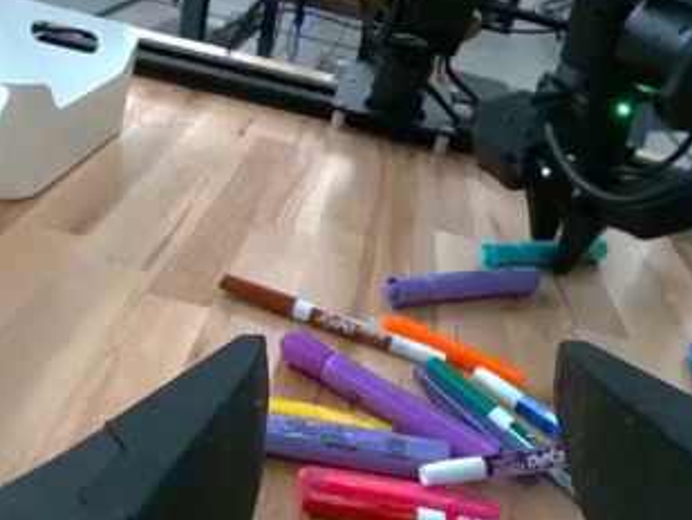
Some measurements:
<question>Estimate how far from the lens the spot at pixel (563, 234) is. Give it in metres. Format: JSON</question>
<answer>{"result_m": 0.520}</answer>
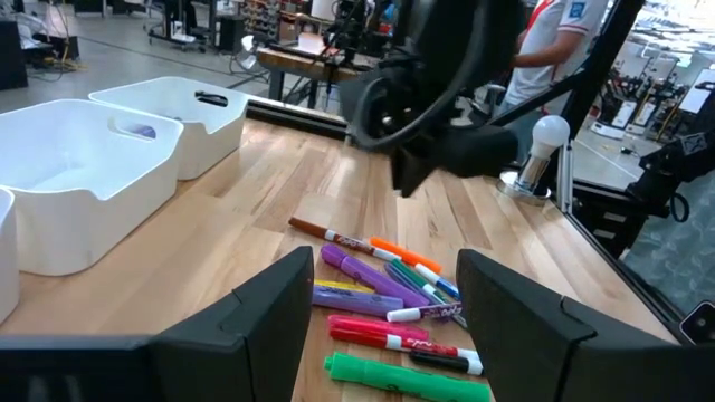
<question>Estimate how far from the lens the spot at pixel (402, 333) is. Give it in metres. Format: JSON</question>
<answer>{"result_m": 0.295}</answer>
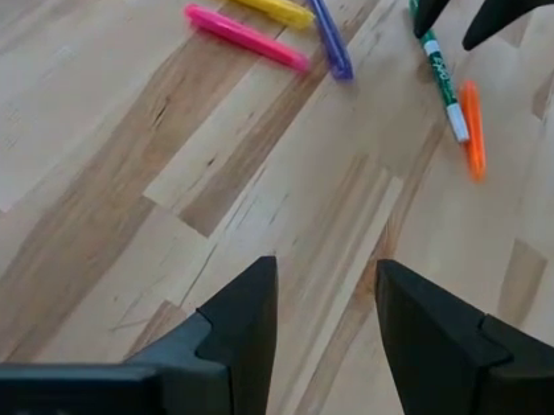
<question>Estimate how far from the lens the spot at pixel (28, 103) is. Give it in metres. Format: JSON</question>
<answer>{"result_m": 0.239}</answer>
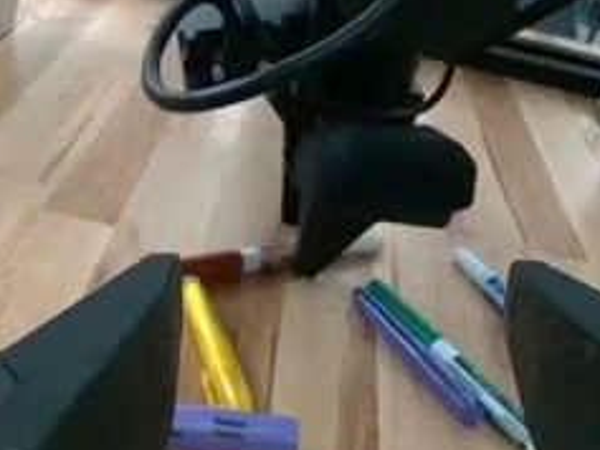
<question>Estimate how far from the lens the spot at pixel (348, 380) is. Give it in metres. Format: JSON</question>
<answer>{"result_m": 0.353}</answer>
